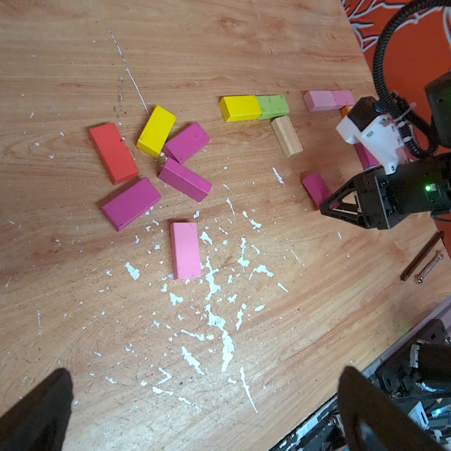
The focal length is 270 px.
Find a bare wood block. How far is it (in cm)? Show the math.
Location: (287, 137)
Edges: (278, 117), (294, 154)
Apparent size = sqrt((294 - 278)^2 + (154 - 117)^2) = 40 px
True size: about 6.0 cm
Distance from the camera = focal length * true size / apparent size = 270 * 6.0 / 40 = 40.5 cm
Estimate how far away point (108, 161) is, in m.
0.288
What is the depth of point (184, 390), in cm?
27.8
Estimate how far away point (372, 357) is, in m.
0.395
